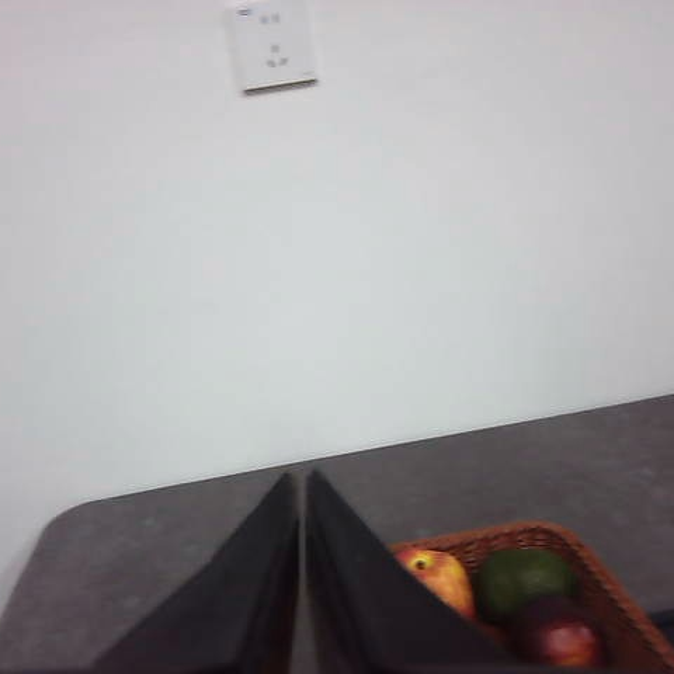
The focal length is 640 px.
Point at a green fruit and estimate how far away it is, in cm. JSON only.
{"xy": [514, 576], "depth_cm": 49.7}
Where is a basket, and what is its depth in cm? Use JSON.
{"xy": [636, 645], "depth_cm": 42.9}
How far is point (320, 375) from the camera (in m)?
0.812
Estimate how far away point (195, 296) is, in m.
0.764
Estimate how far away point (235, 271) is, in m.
0.763
